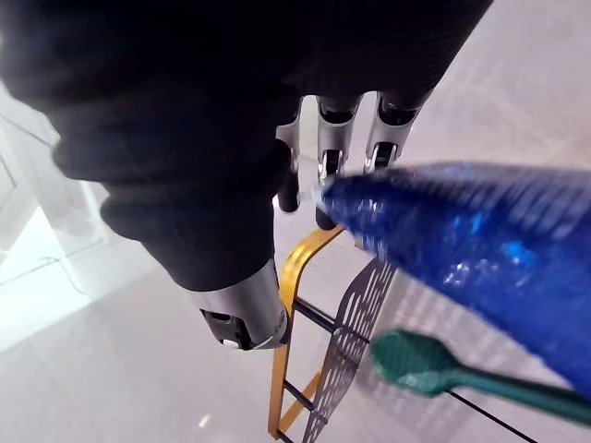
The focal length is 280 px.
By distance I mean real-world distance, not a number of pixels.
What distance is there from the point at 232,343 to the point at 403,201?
0.075 meters

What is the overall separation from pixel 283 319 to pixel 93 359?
913 millimetres

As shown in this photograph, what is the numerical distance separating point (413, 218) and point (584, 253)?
0.032 m

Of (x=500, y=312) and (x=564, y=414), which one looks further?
(x=564, y=414)

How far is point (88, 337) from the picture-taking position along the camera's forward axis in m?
0.831

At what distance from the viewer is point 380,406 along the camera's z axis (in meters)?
0.404

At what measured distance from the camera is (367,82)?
0.065m

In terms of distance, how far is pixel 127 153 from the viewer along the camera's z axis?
0.157 feet

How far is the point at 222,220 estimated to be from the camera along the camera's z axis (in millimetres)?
62

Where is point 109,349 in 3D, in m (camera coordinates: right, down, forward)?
(-0.504, 0.337, 0.795)

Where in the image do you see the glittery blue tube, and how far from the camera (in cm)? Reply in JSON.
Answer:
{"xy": [462, 250], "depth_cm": 6.3}

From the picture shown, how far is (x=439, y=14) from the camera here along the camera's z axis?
4.9cm

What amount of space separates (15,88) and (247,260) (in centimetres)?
5.4

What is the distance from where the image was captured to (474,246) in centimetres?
6.1

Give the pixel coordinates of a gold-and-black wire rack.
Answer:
[291, 278]

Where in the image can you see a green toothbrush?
(416,361)

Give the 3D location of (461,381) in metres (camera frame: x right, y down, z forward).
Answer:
(0.089, 0.077, 0.143)

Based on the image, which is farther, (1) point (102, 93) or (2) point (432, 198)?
(2) point (432, 198)

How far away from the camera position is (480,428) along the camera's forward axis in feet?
1.010

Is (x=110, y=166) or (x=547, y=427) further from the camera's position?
(x=547, y=427)
